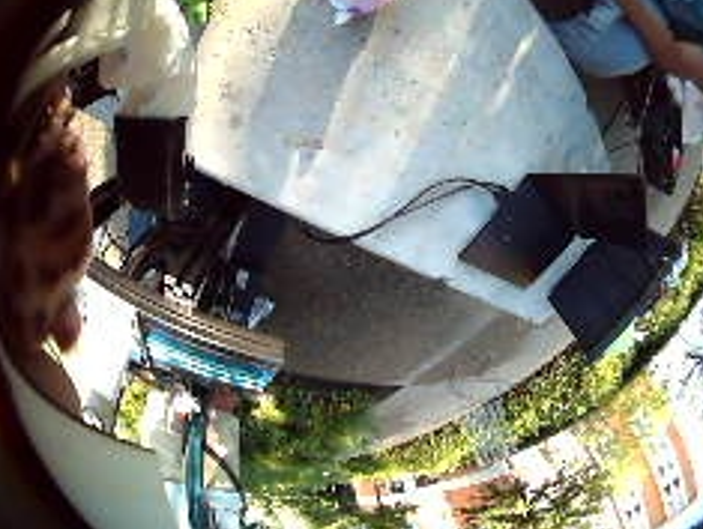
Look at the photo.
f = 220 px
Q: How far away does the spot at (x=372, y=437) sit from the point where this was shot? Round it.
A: The estimated depth of the spot at (x=372, y=437) from the camera is 197 cm.
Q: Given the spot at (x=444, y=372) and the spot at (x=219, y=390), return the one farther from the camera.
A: From the camera's viewpoint, the farther of the spot at (x=444, y=372) and the spot at (x=219, y=390) is the spot at (x=444, y=372).
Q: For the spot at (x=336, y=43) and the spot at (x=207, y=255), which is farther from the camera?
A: Between the spot at (x=336, y=43) and the spot at (x=207, y=255), the more distant from the lens is the spot at (x=207, y=255).
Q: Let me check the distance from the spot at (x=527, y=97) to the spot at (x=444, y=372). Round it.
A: The spot at (x=527, y=97) and the spot at (x=444, y=372) are 240 cm apart.
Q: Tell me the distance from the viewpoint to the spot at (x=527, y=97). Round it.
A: In camera coordinates, the spot at (x=527, y=97) has a depth of 26 cm.
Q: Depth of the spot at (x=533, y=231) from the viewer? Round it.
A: The depth at the spot at (x=533, y=231) is 44 cm.
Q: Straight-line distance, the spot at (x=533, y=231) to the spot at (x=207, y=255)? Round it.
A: The distance from the spot at (x=533, y=231) to the spot at (x=207, y=255) is 70 cm.
